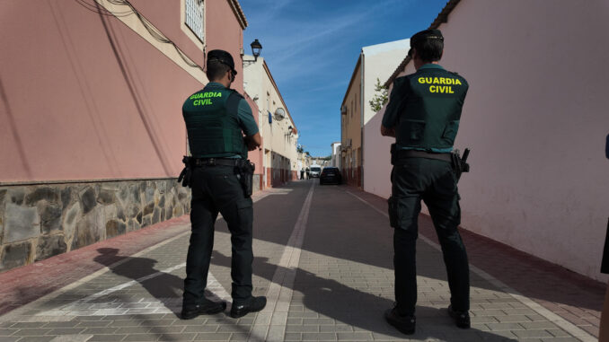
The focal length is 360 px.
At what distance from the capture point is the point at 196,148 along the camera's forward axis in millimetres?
2785

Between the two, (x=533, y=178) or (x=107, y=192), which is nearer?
(x=533, y=178)

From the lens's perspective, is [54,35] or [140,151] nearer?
[54,35]

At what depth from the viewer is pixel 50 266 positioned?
4.30 metres

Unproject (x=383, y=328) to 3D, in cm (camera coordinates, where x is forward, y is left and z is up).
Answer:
(257, -57, -113)

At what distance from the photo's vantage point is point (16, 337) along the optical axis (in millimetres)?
2475

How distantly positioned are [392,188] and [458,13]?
6.60 m

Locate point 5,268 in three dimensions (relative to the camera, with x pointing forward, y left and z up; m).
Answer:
(3.99, 3.31, -1.09)

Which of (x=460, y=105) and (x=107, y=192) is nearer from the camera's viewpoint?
(x=460, y=105)

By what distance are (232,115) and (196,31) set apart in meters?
9.17

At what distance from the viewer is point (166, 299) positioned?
3.19 m

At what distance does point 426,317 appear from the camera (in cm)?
278

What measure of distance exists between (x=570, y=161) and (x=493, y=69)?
8.04ft

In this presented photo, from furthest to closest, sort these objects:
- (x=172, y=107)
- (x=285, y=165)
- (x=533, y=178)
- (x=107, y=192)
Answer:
(x=285, y=165) > (x=172, y=107) > (x=107, y=192) > (x=533, y=178)

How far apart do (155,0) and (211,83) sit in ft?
21.2

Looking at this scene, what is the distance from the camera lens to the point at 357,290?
3.41 meters

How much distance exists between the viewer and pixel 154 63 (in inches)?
313

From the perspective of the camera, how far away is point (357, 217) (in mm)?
8820

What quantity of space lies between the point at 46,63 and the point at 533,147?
6468 millimetres

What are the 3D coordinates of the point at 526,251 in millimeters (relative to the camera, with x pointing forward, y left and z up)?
(4871, -3012, -1095)

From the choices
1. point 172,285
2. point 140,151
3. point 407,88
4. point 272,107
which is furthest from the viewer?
point 272,107

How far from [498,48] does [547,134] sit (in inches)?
79.4

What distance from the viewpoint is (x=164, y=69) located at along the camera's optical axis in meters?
8.48
